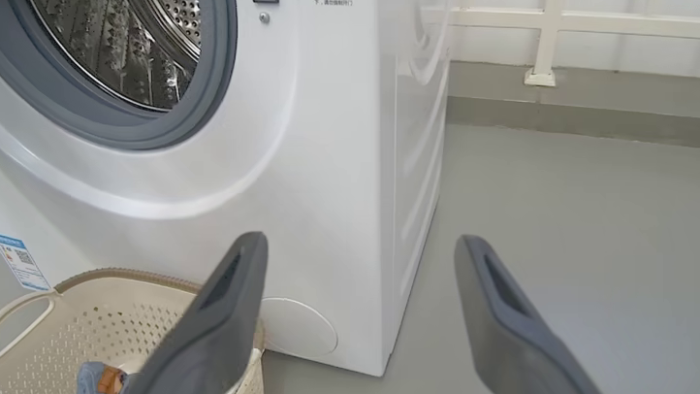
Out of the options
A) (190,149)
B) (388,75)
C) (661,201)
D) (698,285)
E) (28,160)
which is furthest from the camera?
(661,201)

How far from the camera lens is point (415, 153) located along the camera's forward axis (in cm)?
55.0

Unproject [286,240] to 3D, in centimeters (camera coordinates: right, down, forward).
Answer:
(-6.3, 4.2, 48.3)

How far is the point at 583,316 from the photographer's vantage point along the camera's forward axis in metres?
0.67

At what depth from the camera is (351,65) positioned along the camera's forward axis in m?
0.35

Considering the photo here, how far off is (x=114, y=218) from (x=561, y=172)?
0.81 m

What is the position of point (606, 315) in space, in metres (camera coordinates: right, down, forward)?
(0.347, 0.160, 0.665)

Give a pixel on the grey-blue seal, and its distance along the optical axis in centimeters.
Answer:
[84, 121], 50.2 centimeters

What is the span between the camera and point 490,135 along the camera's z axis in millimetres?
1106

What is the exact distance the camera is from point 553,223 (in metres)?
0.83

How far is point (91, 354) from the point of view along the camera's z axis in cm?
59.9

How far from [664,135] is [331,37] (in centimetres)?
95.8

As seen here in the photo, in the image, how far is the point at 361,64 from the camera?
35.2 centimetres

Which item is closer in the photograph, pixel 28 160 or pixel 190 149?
pixel 190 149

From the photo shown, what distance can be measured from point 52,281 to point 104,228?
186mm

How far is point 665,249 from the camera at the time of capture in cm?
77.0

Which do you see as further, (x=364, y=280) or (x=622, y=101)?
(x=622, y=101)

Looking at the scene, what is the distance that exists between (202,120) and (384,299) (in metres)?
0.25
